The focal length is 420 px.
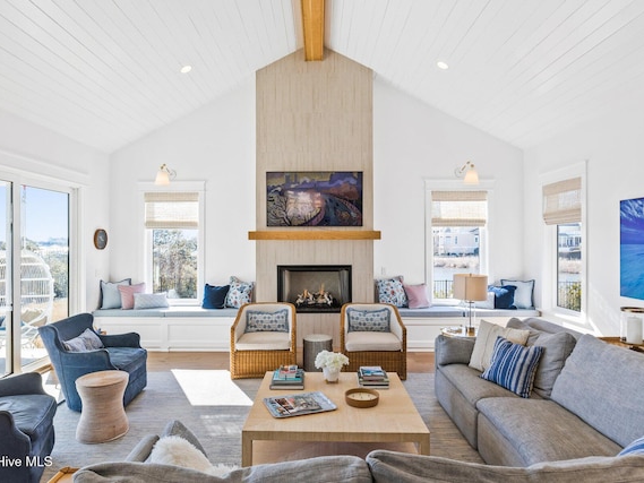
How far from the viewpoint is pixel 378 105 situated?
6122 millimetres

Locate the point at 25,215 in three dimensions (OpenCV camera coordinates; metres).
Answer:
(-3.20, -0.28, 4.43)

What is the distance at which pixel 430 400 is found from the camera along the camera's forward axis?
3874mm

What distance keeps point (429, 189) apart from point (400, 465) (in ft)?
17.4

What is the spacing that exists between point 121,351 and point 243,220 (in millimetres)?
2625

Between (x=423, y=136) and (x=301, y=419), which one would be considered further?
(x=423, y=136)

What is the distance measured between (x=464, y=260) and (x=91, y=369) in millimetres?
4962

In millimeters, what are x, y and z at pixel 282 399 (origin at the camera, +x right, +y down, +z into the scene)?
(-278, 1106, 2916)

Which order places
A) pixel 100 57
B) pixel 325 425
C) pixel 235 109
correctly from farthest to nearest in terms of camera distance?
pixel 235 109 → pixel 100 57 → pixel 325 425

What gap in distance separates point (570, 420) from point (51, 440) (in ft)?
10.6

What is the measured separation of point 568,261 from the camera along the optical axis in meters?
5.11

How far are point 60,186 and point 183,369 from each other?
2.68 meters

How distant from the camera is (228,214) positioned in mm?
6129

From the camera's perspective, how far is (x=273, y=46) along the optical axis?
17.0 feet

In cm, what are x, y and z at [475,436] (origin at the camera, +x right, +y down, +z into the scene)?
(105, 133, 288)

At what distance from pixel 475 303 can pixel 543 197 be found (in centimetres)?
168

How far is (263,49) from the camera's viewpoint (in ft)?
16.8

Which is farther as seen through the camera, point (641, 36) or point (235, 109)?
point (235, 109)

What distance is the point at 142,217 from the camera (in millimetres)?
6107

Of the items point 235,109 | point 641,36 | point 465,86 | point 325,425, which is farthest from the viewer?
point 235,109

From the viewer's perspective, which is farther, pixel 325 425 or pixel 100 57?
pixel 100 57

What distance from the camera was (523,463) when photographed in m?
2.18

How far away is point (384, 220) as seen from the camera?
614 cm
